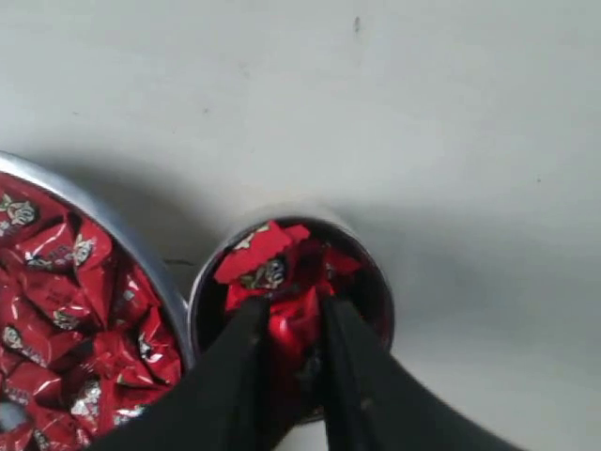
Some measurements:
### Note to self: check how much farther the cup @ (385, 300) is from the camera than the red candy @ (293, 328). [cm] A rough figure will do.
approximately 5 centimeters

### How far from the camera would you say the spot at pixel (346, 122) is, in cm? A rough figure will do.
approximately 23 centimeters

### Work out how far the spot at pixel (173, 114) is from the camera's viewpoint. [cm] A rough figure will do.
approximately 22 centimeters

### How far into the scene is the spot at pixel (281, 422), counting from the camera, in cm? A rough figure will do.
approximately 10 centimeters

### What's the range from the camera to the spot at pixel (562, 274), in cm? A rough figure will do.
approximately 23 centimeters

### From where this photo was taken, how far away is the spot at pixel (229, 128), in cm? A rough figure will do.
approximately 22 centimeters

